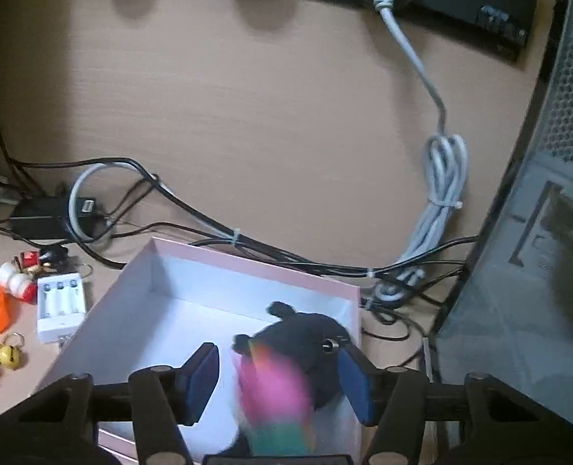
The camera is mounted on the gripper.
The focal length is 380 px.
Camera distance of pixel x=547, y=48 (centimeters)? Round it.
21 centimeters.
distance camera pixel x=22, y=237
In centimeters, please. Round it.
37 centimeters.
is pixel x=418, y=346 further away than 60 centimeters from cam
No.
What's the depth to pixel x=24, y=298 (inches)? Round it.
11 inches.
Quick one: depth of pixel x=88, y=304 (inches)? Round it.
12 inches.
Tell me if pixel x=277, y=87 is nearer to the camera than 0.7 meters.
Yes.
